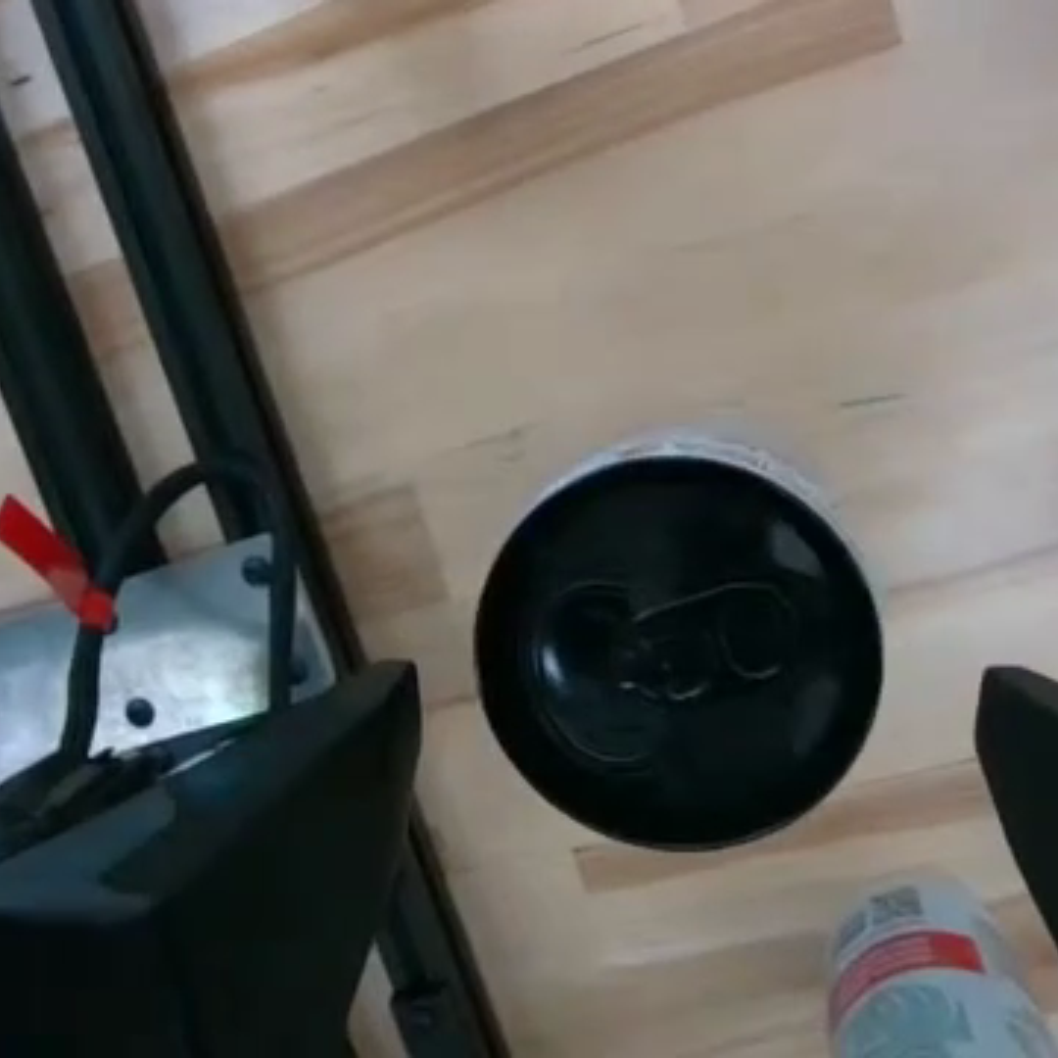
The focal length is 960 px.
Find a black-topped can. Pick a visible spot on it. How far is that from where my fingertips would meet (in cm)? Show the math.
Where the fingertips would meet: at (702, 704), depth ≈ 11.0 cm
Black-topped can: at (680, 662), depth ≈ 12.7 cm
Forward = object depth − fingertip depth = 12.7 − 11.0 = 1.7 cm
Right of the fingertips ≈ -0.1 cm
Down from the fingertips ≈ -0.2 cm
Straight-line distance = √(forward² + right² + down²) = √(1.7² + (-0.1)² + (-0.2)²) = 1.7 cm
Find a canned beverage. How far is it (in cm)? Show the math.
Position in the image: (930, 1000)
Opposite edges: (833, 968), (1018, 968)
Size in the image = 1018 − 833 = 185 px
Real size ≈ 4.8 cm
Depth = focal length × real size / size in the image = 960 × 4.8 / 185 = 24.9 cm
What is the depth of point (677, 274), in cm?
26.7
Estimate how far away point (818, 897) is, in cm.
29.3
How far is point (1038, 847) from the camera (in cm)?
9.3
